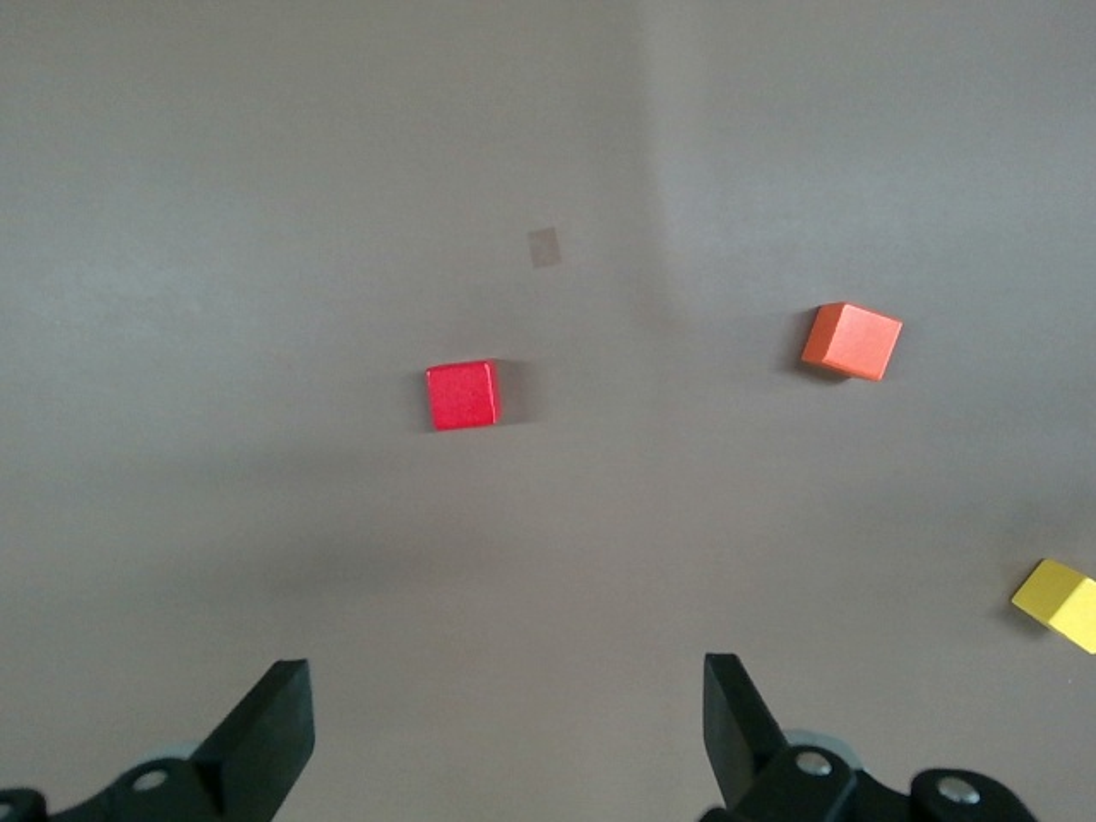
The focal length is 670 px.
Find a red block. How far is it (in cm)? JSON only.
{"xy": [463, 389], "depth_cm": 51.9}
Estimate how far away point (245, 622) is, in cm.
59.0
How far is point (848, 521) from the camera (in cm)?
57.9
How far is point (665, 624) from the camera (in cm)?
59.1
